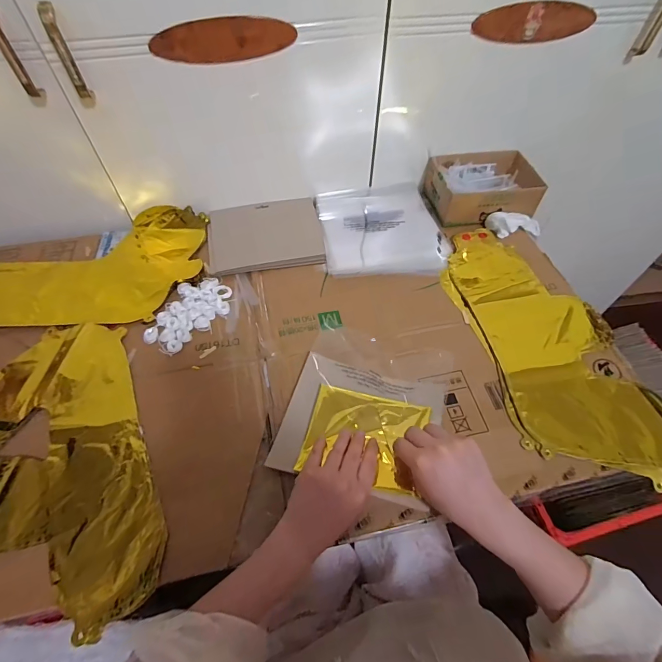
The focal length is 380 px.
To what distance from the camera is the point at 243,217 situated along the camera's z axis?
0.692 metres

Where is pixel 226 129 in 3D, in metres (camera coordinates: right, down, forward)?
(-0.176, -0.338, 0.631)

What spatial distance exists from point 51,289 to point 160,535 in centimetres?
44.3

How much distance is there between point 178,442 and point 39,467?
159 millimetres

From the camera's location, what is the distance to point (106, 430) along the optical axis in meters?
0.466

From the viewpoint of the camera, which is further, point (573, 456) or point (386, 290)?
point (386, 290)

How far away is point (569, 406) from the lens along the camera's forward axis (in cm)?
51.0

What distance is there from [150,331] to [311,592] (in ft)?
1.385

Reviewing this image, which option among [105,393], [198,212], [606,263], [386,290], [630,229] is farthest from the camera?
[606,263]

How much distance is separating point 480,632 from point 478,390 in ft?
0.906

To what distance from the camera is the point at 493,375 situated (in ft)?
1.727

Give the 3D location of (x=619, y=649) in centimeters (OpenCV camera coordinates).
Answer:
(24.1, 26.6, 31.4)

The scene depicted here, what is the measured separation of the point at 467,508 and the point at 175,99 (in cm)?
67.3

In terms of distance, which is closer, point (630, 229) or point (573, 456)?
point (573, 456)

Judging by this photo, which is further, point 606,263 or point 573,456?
point 606,263

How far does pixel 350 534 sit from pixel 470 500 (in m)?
0.143

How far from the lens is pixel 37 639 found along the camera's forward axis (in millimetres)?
662

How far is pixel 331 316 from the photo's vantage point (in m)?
0.579

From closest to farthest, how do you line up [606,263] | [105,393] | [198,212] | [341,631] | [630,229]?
[341,631] → [105,393] → [198,212] → [630,229] → [606,263]

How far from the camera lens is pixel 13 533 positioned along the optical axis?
407mm

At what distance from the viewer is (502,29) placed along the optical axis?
56.4 centimetres

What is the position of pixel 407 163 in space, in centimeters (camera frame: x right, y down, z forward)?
(14.5, -32.1, 71.7)

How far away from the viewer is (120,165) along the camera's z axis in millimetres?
620
